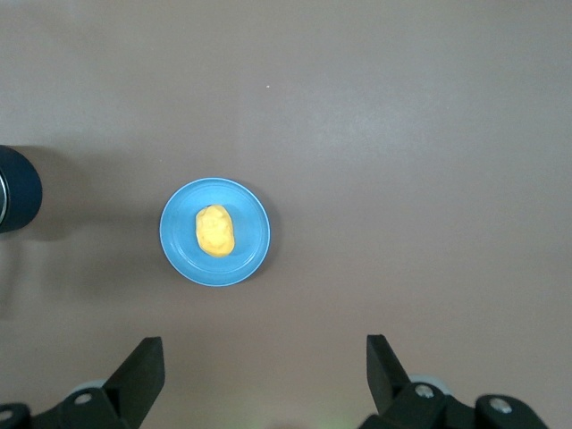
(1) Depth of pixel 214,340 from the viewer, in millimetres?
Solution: 670 millimetres, roughly.
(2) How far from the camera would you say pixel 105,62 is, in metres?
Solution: That's 0.595 metres.
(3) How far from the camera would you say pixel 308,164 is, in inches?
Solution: Around 24.2 inches.
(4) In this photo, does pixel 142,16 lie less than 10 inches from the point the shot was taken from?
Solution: no
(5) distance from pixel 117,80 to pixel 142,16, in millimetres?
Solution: About 116 millimetres apart.
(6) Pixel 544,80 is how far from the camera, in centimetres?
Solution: The camera is 58.3 centimetres from pixel 544,80.
